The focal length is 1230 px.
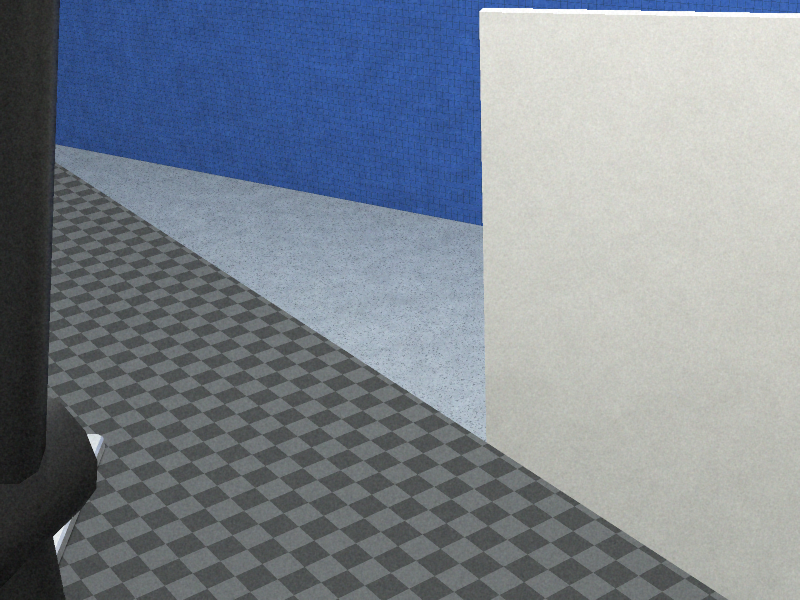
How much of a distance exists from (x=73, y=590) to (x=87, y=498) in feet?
0.744

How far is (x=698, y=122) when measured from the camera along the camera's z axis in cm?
117.7

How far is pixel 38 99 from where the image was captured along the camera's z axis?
49.6 centimetres

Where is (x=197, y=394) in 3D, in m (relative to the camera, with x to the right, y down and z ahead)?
(-0.177, 0.083, 1.077)

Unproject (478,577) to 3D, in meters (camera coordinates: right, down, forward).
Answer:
(0.053, 0.187, 0.833)

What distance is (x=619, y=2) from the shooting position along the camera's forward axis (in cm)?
312.6

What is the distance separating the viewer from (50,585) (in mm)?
627

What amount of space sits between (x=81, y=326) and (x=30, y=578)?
24.46 inches

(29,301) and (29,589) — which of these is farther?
(29,589)

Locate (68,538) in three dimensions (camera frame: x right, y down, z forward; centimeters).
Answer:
(-23.9, 17.2, 89.0)

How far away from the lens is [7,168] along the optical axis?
49.9cm

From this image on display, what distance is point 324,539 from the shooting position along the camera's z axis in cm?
87.9

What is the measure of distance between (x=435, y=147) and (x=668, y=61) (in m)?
2.461

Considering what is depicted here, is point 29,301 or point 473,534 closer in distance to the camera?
point 29,301

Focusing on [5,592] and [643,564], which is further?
[643,564]

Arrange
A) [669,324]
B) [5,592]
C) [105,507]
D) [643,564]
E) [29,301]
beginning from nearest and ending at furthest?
1. [29,301]
2. [5,592]
3. [643,564]
4. [105,507]
5. [669,324]

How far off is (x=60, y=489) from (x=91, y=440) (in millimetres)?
392

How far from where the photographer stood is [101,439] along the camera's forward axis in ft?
3.264

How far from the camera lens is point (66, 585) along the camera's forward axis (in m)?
0.845

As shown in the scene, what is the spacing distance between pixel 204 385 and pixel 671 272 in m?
0.486

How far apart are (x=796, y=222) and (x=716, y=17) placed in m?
0.215

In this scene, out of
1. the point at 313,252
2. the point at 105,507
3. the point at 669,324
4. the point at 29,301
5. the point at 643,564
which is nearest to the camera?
the point at 29,301

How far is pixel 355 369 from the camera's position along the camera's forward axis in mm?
1106
